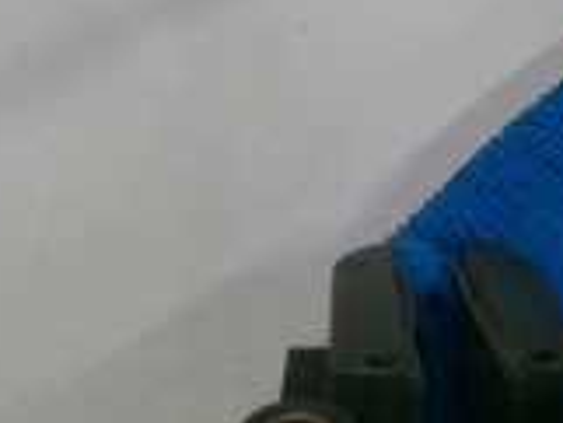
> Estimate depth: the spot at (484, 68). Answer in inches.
It's about 5.5 inches away.
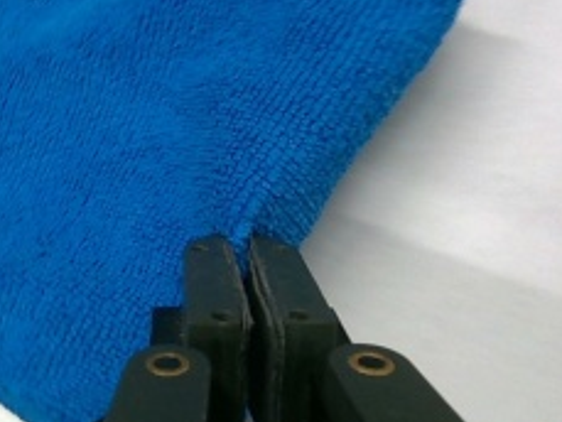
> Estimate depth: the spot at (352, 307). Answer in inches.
It's about 5.0 inches away.
